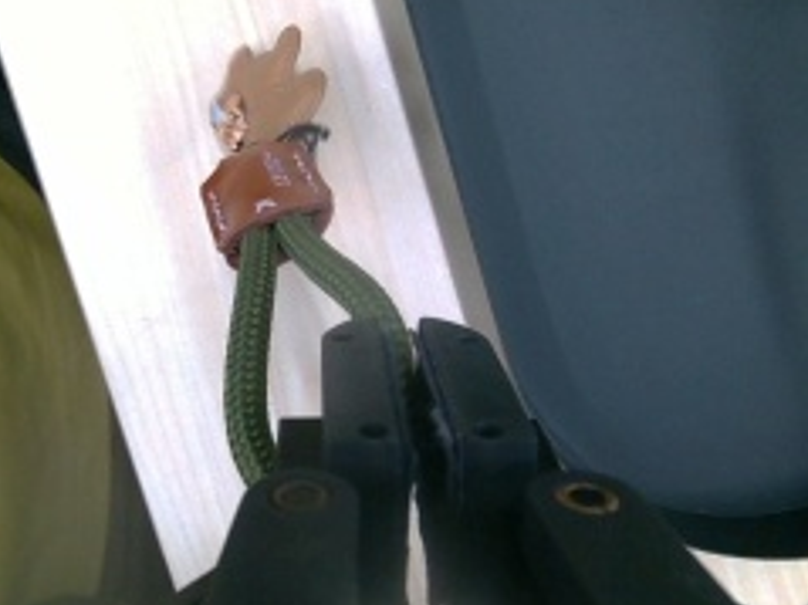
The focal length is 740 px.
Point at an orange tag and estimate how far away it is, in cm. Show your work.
Pixel: (262, 187)
Endpoints: (206, 219), (320, 175)
Size in pixels = √((320 − 206)² + (219 − 175)²) = 122 px
Real size ≈ 2.8 cm
Depth = focal length × real size / size in pixels = 740 × 2.8 / 122 = 17.0 cm
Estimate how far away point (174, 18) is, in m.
0.235
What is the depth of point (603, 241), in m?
0.231
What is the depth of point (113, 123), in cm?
24.3
